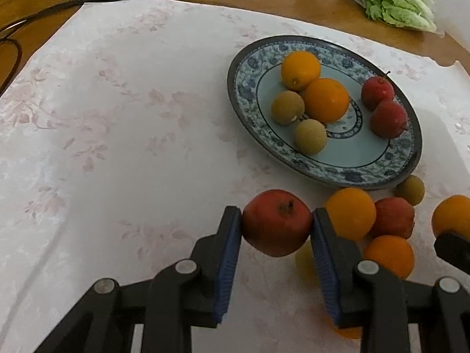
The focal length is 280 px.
**Question:** Towing the red apple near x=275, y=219 and the orange near x=325, y=98 away from the lens together, is the red apple the trailing one?
1) no 2) yes
**Answer:** 2)

**Question:** Suppose you list the objects from nearest to farthest relative to the camera. Is the red apple listed later than the orange near x=325, y=98?
1) yes 2) no
**Answer:** 2)

